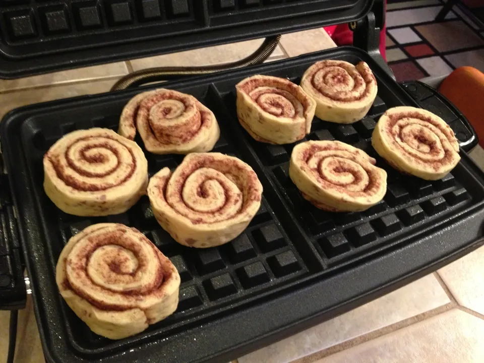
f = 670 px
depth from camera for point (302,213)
17.4 in

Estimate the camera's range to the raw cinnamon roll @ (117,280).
15.4 in

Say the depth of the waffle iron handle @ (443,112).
20.5 in

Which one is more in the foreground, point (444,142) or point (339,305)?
Point (339,305)

